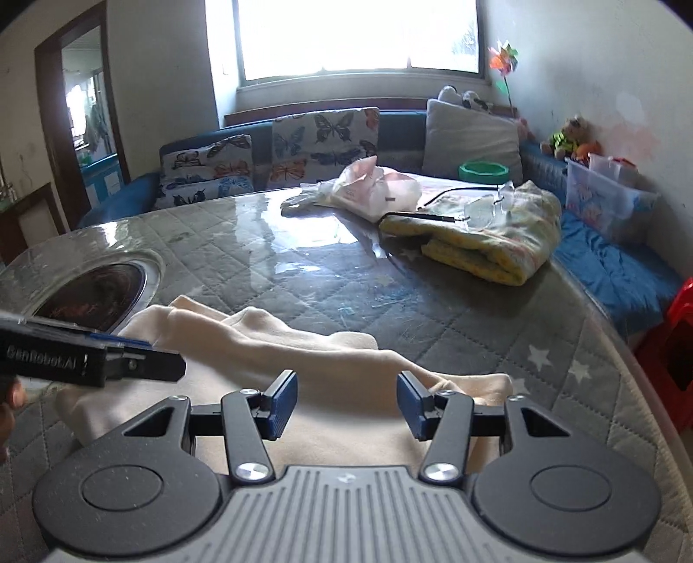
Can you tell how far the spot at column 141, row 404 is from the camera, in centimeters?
About 16.8 cm from the camera.
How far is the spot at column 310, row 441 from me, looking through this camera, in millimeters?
Maybe 154 mm.
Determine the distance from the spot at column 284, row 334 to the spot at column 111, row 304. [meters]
I get 0.262 m.
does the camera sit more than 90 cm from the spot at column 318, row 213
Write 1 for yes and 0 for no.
0
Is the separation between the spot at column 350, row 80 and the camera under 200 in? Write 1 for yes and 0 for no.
1
